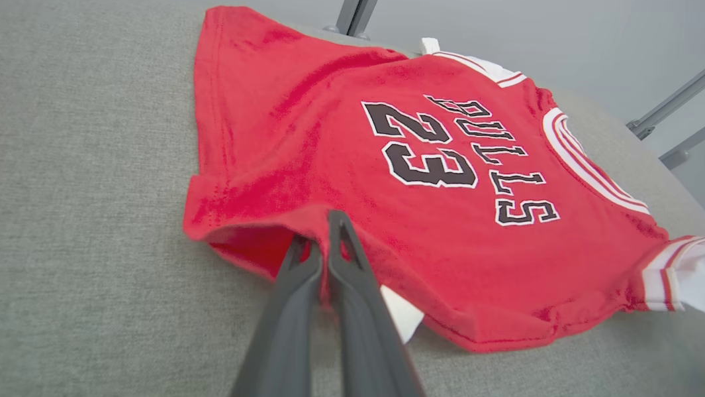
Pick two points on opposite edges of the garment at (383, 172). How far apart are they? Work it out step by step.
Actual size ≈ 35.3 cm
Edge pixels: (196, 107), (666, 270)
Apparent size = √((666 − 196)² + (270 − 107)²) = 497 px
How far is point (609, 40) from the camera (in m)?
0.744
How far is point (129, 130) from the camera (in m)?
0.193
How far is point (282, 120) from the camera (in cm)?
23.4
